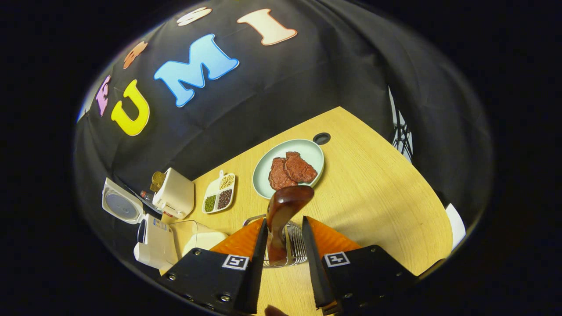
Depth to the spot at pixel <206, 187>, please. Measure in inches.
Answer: 21.2 inches.
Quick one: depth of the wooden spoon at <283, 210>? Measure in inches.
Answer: 3.9 inches.
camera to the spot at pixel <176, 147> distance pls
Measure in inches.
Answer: 23.0 inches.
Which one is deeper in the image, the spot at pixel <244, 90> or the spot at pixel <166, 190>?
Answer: The spot at pixel <244, 90>.
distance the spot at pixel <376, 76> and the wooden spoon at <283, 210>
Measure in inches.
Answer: 26.6 inches.
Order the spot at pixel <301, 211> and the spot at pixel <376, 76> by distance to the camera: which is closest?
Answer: The spot at pixel <301, 211>.
